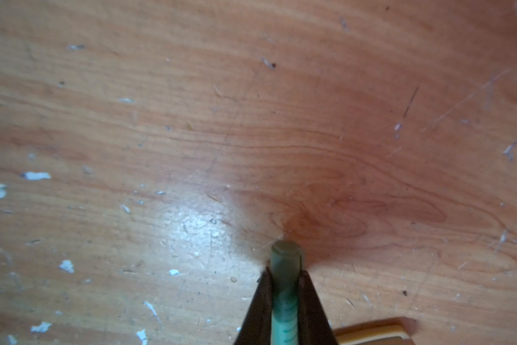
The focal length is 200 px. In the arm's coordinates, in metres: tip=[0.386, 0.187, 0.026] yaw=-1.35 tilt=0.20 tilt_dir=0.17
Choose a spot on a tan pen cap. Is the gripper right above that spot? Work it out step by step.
Tan pen cap: at (375, 337)
Where the gripper would land: (282, 282)
Offset right in the picture ~ 0.051 m
Offset up in the picture ~ -0.040 m
Picture right, in the arm's axes = (cos(yaw), sin(yaw)) = (cos(-1.35), sin(-1.35)) = (0.219, -0.976)
Picture up, in the arm's axes = (-sin(yaw), cos(yaw)) = (0.976, 0.219)
Move = offset right * picture right + offset up * picture up = 0.051 * (0.219, -0.976) + (-0.040) * (0.976, 0.219) = (-0.028, -0.059) m
New position = tip + move = (0.386, 0.187) + (-0.028, -0.059) = (0.358, 0.128) m
Distance to move = sqrt((-0.028)**2 + (-0.059)**2) = 0.065 m
Lined up (within 0.02 m)? 0.065 >= 0.02, so no
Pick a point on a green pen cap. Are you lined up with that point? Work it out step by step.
Green pen cap: at (284, 252)
Where the gripper would land: (282, 282)
Offset right in the picture ~ 0.001 m
Offset up in the picture ~ 0.015 m
Picture right, in the arm's axes = (cos(yaw), sin(yaw)) = (cos(-1.35), sin(-1.35)) = (0.219, -0.976)
Picture up, in the arm's axes = (-sin(yaw), cos(yaw)) = (0.976, 0.219)
Move = offset right * picture right + offset up * picture up = 0.001 * (0.219, -0.976) + 0.015 * (0.976, 0.219) = (0.015, 0.002) m
New position = tip + move = (0.386, 0.187) + (0.015, 0.002) = (0.401, 0.189) m
Distance to move = sqrt(0.015**2 + 0.002**2) = 0.015 m
Lined up (within 0.02 m)? 0.015 < 0.02, so yes
